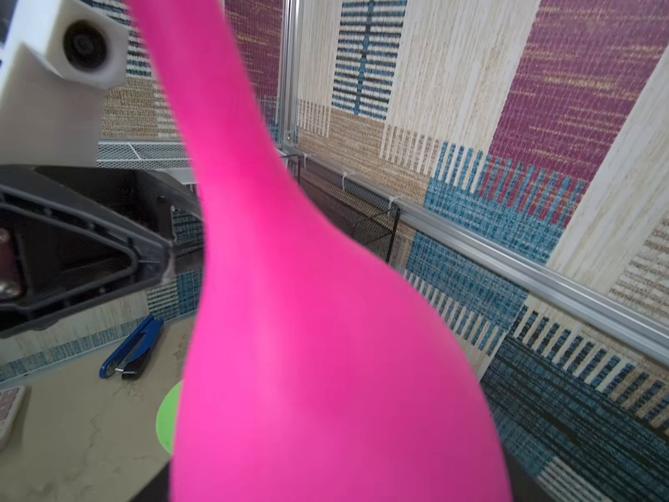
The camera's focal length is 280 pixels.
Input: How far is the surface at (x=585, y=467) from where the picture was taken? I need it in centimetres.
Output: 43.5
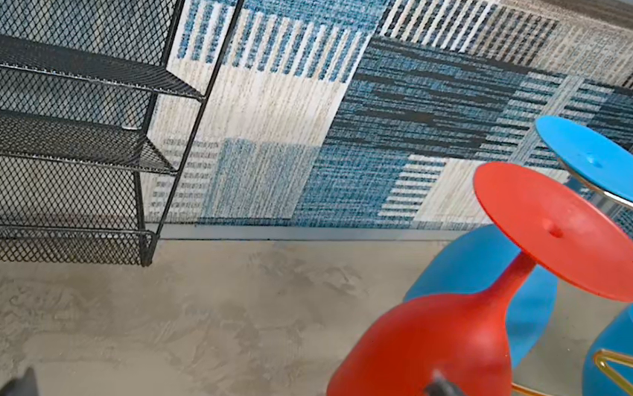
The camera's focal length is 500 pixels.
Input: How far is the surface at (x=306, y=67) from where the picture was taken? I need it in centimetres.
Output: 54.0
